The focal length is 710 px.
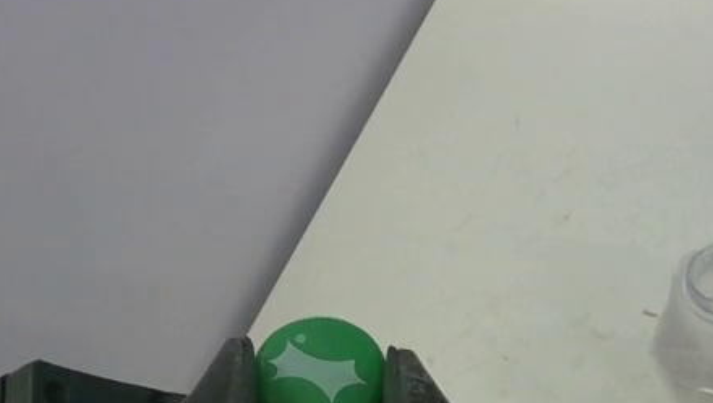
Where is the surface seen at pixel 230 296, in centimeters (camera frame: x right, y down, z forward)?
(-13.8, 10.6, 76.5)

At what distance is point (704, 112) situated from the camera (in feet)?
2.13

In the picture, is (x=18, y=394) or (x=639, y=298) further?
(x=639, y=298)

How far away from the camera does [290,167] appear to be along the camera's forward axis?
2.630 feet

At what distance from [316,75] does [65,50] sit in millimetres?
297

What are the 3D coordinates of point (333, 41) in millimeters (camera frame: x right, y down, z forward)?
(-27, -179, 818)

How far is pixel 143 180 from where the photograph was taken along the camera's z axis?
66.0 cm

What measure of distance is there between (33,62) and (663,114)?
553 millimetres

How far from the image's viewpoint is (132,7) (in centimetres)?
62.4

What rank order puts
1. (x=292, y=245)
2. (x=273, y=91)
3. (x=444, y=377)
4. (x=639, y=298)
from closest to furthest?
(x=639, y=298) < (x=444, y=377) < (x=273, y=91) < (x=292, y=245)

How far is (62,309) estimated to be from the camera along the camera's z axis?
2.030ft

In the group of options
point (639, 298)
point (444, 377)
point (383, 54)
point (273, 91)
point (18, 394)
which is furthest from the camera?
point (383, 54)

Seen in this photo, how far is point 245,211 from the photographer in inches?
29.98

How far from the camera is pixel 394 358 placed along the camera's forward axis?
5.12 inches

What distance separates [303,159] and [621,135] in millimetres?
339

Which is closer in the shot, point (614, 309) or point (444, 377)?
point (614, 309)

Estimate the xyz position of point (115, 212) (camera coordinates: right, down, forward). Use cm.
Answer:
(-22.2, 1.1, 64.3)

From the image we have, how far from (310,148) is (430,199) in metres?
0.16

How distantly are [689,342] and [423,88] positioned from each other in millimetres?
532

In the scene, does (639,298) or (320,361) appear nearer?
(320,361)

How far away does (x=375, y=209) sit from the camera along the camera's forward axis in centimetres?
78.1

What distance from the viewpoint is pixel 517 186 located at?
705 mm

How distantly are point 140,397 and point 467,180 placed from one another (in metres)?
0.56
